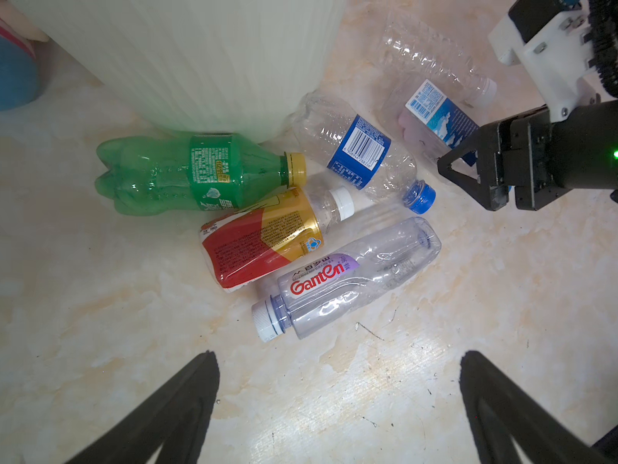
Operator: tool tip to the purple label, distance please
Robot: ~131mm
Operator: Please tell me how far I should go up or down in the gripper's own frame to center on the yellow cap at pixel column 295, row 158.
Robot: 29mm up
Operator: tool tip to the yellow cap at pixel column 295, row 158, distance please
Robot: ~182mm
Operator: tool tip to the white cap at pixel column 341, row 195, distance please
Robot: ~166mm
